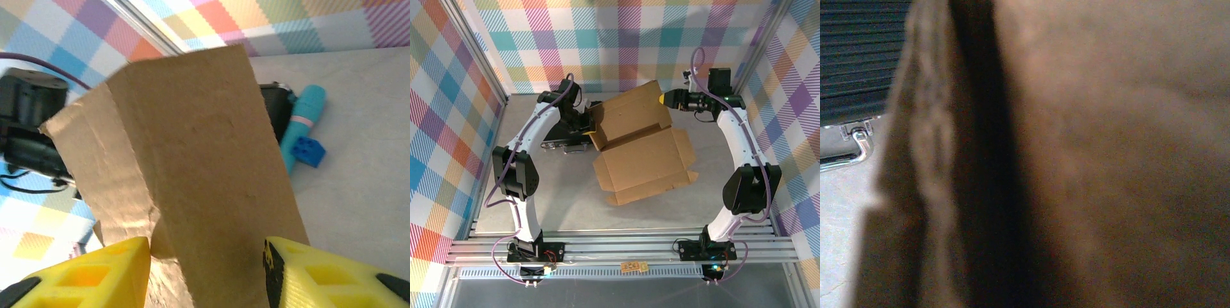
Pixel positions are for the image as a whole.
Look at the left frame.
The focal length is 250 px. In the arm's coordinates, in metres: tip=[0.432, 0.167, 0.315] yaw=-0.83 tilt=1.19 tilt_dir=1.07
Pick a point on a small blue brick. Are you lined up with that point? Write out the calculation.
Small blue brick: pixel (307, 150)
Spot straight below the gripper: (206, 250)
Offset right in the image ~ -0.010 m, after correcting for the viewing angle (in raw pixels, the point is right of the landing spot)
Offset up in the image ~ 0.197 m
Image right, in the arm's axes = (cos(yaw), sin(yaw)) = (cos(-0.83), sin(-0.83)) = (0.675, -0.738)
Image up, in the arm's axes = (-sin(yaw), cos(yaw)) = (0.738, 0.675)
Move = offset right * image right + offset up * image up = -0.010 * (0.675, -0.738) + 0.197 * (0.738, 0.675) = (0.139, 0.140) m
New position = tip + move = (0.432, 0.167) + (0.139, 0.140) = (0.571, 0.307) m
Length of the move = sqrt(0.139**2 + 0.140**2) = 0.197 m
Lined up (within 0.02 m)? 0.197 >= 0.02, so no
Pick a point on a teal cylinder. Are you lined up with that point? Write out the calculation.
Teal cylinder: pixel (306, 115)
Spot straight below the gripper: (206, 250)
Offset right in the image ~ 0.005 m
Offset up in the image ~ 0.263 m
Image right, in the arm's axes = (cos(yaw), sin(yaw)) = (cos(-0.83), sin(-0.83)) = (0.675, -0.738)
Image up, in the arm's axes = (-sin(yaw), cos(yaw)) = (0.738, 0.675)
Move = offset right * image right + offset up * image up = 0.005 * (0.675, -0.738) + 0.263 * (0.738, 0.675) = (0.197, 0.174) m
New position = tip + move = (0.432, 0.167) + (0.197, 0.174) = (0.629, 0.341) m
Length of the move = sqrt(0.197**2 + 0.174**2) = 0.263 m
Lined up (within 0.02 m)? 0.263 >= 0.02, so no
